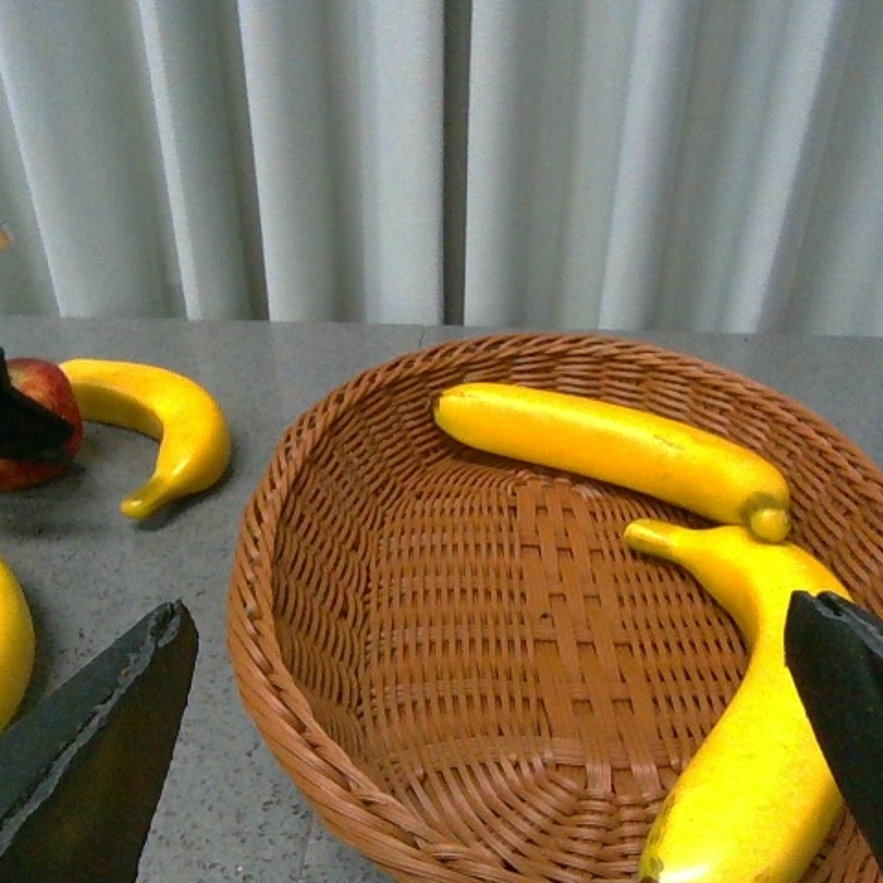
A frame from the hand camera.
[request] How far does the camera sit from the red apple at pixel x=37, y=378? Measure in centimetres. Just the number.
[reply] 39.7
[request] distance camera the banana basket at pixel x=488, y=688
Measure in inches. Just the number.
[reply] 10.9
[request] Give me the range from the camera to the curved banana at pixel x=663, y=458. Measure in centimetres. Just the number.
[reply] 34.8
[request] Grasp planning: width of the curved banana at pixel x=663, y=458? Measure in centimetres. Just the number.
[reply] 3.8
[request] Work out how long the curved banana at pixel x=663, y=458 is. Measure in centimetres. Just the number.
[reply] 17.8
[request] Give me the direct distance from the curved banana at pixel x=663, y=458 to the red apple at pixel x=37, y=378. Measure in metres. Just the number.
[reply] 0.330
